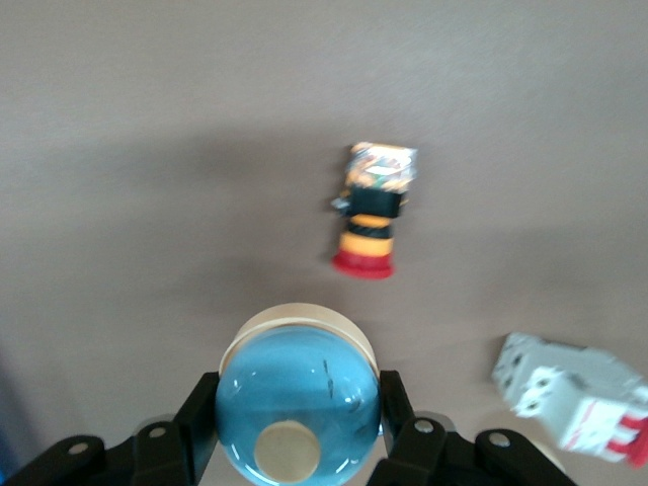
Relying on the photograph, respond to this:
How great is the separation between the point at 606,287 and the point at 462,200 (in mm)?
120

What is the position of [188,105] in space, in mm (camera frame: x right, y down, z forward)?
(-81, -82, 229)

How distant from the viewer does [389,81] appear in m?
0.225

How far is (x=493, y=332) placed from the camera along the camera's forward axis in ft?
0.902

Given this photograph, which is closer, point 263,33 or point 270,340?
point 270,340

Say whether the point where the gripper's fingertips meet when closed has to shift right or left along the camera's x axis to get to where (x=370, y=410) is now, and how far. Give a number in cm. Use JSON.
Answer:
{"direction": "right", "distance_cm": 2.5}

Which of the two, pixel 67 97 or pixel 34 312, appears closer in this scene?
pixel 67 97

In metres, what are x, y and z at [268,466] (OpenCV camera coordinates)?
(-0.017, 0.066, 0.116)

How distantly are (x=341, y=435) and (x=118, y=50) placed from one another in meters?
0.231

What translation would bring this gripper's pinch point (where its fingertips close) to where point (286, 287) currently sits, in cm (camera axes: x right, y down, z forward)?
(-1.6, -3.1, 10.1)

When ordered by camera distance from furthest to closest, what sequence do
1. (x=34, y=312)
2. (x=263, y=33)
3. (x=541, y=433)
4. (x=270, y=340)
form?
(x=541, y=433) > (x=34, y=312) > (x=263, y=33) > (x=270, y=340)

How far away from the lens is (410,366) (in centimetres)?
28.4

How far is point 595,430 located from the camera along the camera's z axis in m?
0.221

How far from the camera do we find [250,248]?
256 millimetres

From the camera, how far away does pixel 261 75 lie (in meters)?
0.223

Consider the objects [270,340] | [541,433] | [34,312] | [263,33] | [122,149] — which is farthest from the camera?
[541,433]

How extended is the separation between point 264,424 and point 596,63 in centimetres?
25.6

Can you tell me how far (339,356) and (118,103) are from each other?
7.92 inches

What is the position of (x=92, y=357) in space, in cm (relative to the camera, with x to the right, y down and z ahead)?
(-17.0, 8.2, 28.2)

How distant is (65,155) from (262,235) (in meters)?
0.130

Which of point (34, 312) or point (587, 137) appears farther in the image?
point (34, 312)

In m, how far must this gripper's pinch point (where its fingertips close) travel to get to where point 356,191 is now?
0.108

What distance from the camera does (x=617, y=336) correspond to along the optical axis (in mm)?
275

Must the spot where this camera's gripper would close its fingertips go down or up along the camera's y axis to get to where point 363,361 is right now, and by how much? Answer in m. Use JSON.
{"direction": "up", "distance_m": 0.020}

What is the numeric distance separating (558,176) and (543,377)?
4.86 inches

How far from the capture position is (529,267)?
0.259m

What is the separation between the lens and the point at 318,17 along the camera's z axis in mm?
214
